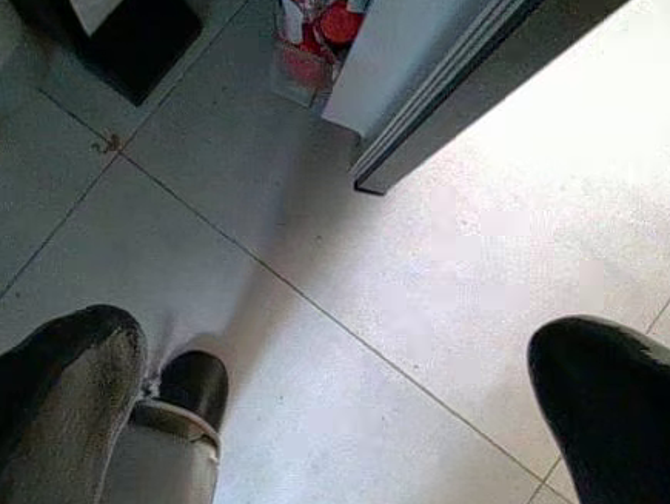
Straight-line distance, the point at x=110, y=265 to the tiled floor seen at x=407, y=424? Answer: ~35.3 centimetres
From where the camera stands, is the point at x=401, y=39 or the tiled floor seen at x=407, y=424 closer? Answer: the point at x=401, y=39
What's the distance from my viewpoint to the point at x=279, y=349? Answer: ~64.8 centimetres
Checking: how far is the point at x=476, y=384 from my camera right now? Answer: ~68.5 centimetres
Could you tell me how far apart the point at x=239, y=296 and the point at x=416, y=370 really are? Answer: ~20.5 centimetres
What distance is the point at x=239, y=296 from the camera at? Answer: ~64.4 centimetres
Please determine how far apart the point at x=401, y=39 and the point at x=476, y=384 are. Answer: ~42.0 centimetres
